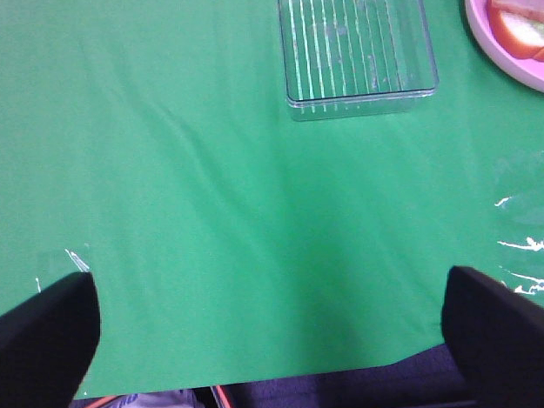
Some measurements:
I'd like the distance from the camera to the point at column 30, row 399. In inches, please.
3.5 in
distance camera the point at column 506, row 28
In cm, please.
41.4 cm
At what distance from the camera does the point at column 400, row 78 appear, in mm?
427 mm
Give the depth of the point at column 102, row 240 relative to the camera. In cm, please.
39.3 cm
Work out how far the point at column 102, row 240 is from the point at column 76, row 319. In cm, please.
30.4 cm
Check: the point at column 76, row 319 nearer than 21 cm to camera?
yep
